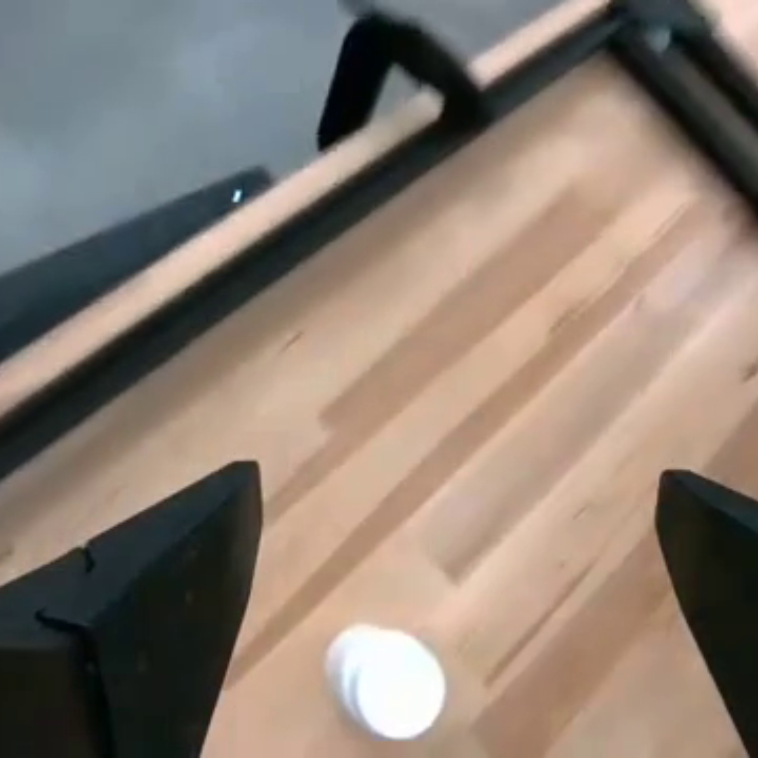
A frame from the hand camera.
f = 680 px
the lone bottle camera distance (mm): 267
in-plane offset from the gripper's centerline to the lone bottle (mm; use signs: + is right and up): -20, -145
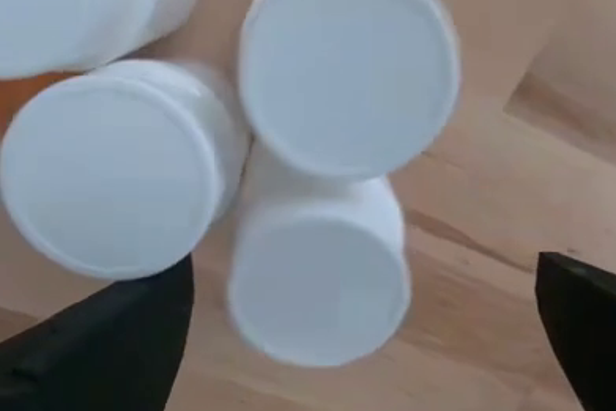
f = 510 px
the white-capped bottle camera distance (mm): 95
